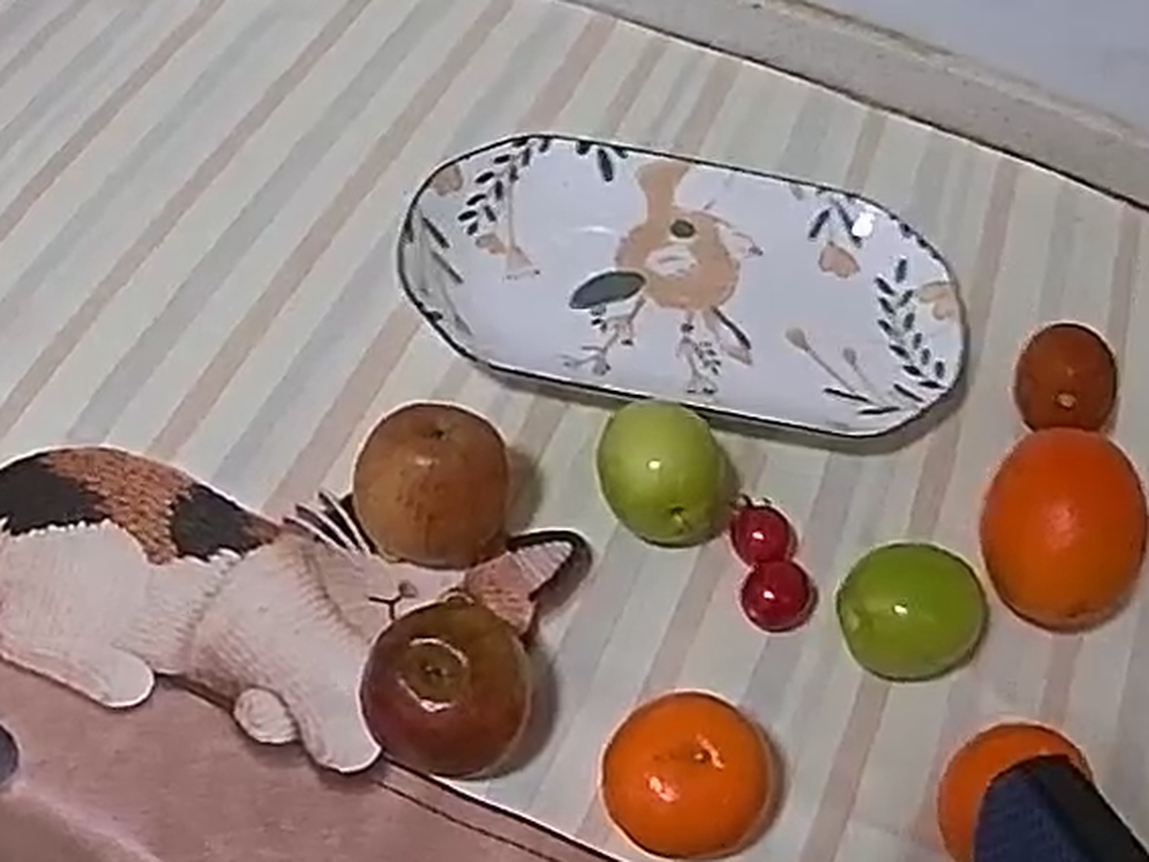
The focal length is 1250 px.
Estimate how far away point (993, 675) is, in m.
0.498
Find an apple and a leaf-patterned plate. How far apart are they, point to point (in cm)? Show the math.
Apple: pixel (432, 482), depth: about 48.8 cm
Leaf-patterned plate: pixel (568, 263), depth: about 61.8 cm
Gap across the image: about 11.9 cm
Depth gap = 61.8 - 48.8 = 13.0 cm
Distance = sqrt(gap across the image^2 + depth gap^2) = sqrt(11.9^2 + 13.0^2) = 17.6 cm
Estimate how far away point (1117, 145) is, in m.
0.653
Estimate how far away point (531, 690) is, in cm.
49.2
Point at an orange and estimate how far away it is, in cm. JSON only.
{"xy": [692, 777], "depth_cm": 42.7}
